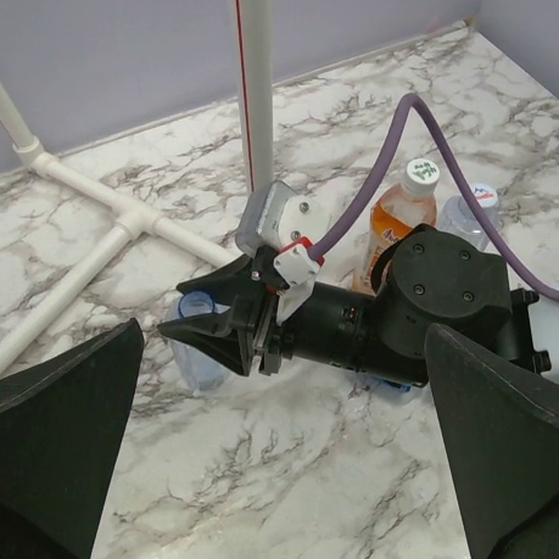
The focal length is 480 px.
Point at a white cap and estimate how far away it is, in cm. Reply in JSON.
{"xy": [420, 175], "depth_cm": 40.5}
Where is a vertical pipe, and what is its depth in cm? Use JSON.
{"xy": [250, 35], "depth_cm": 29.1}
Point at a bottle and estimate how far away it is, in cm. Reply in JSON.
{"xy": [404, 206], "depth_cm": 43.0}
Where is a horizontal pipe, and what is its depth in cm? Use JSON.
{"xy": [112, 242], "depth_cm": 58.6}
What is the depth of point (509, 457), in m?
0.09
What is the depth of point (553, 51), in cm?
83.3
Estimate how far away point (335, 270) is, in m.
0.61
